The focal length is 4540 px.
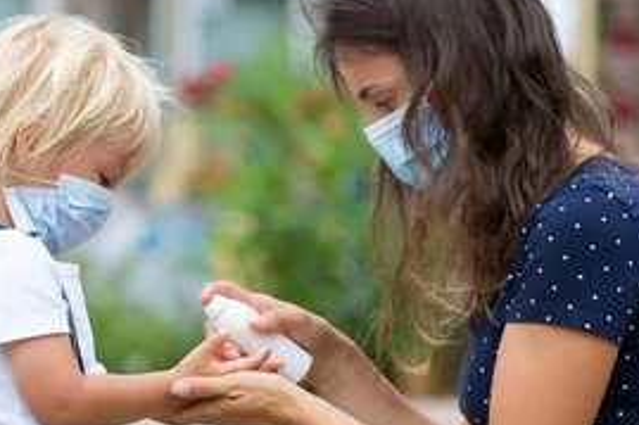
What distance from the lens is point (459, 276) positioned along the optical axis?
525cm

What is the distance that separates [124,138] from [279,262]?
769 cm

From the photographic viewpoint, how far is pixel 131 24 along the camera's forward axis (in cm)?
2073

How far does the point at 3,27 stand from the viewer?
633 centimetres

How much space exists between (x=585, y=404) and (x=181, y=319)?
923cm

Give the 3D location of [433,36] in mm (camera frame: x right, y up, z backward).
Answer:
(127, 196, -5071)

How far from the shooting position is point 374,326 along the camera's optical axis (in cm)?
632

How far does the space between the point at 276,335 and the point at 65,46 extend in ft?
1.95

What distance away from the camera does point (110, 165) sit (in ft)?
19.8

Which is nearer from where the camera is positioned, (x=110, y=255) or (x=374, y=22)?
(x=374, y=22)

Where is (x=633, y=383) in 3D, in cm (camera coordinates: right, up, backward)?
(35, -19, -507)

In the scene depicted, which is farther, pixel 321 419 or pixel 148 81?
pixel 148 81

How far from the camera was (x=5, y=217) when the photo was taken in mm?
6019

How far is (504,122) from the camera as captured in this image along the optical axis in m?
5.12

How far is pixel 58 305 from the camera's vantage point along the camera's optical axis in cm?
581

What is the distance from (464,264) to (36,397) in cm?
76

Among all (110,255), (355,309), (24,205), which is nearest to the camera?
(24,205)

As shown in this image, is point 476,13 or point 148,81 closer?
point 476,13

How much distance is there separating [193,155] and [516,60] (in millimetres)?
12553

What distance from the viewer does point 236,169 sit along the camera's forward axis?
1417 cm

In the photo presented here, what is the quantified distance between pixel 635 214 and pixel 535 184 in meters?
0.13

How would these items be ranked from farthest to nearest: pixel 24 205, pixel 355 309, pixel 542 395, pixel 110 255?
1. pixel 110 255
2. pixel 355 309
3. pixel 24 205
4. pixel 542 395

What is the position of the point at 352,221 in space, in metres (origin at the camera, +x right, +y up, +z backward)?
(0.10, -0.03, -13.58)
